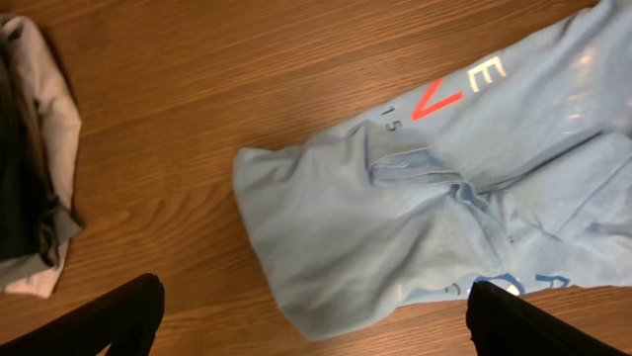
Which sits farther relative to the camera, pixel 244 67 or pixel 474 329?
pixel 244 67

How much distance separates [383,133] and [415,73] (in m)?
0.069

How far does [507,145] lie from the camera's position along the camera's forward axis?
32.9cm

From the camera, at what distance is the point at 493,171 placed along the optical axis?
13.01 inches

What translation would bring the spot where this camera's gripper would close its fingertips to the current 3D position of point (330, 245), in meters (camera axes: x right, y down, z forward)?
(0.015, 0.036, 0.242)

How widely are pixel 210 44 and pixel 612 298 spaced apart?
496 mm

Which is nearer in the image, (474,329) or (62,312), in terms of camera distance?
(474,329)

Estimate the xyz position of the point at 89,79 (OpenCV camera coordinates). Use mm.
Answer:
(-241, -105, 336)

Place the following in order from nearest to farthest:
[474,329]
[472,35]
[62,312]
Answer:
[474,329] → [472,35] → [62,312]

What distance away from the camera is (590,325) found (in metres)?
0.335

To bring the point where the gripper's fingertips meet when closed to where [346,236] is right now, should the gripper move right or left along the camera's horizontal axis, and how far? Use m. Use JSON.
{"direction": "right", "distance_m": 0.031}

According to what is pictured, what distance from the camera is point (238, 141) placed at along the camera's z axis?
335 millimetres

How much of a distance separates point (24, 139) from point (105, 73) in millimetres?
98

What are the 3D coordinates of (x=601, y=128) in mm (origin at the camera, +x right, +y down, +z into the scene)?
(293, -52, 326)

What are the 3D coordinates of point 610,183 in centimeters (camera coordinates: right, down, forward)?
(30.3, 0.5, 32.8)

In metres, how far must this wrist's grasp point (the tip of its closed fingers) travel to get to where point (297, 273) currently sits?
0.254

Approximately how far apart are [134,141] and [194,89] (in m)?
0.084

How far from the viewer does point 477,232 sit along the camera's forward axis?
0.333m

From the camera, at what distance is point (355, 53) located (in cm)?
32.9

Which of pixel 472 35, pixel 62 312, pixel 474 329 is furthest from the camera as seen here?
pixel 62 312

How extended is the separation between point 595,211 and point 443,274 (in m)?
0.170

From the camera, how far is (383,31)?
0.327m

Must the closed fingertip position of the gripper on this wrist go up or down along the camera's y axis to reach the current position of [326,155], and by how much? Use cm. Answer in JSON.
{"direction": "up", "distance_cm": 5.8}

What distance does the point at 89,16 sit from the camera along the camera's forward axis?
1.093 feet

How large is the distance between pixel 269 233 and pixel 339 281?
8.9 cm

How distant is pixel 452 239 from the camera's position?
334mm
